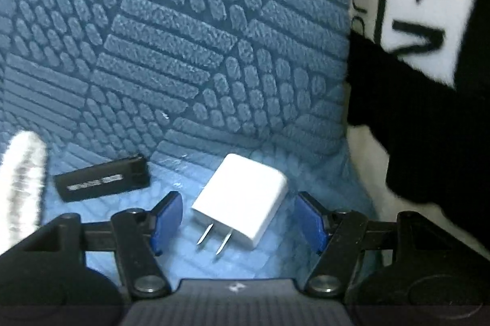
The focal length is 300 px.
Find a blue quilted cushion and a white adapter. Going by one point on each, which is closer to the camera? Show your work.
Blue quilted cushion: pixel (169, 20), depth ≈ 13.2 cm
White adapter: pixel (241, 197), depth ≈ 16.6 cm
Compare the depths: 13.2 < 16.6
Answer: blue quilted cushion
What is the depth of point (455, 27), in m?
0.084
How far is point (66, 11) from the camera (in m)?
0.122
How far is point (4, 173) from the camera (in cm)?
16.9
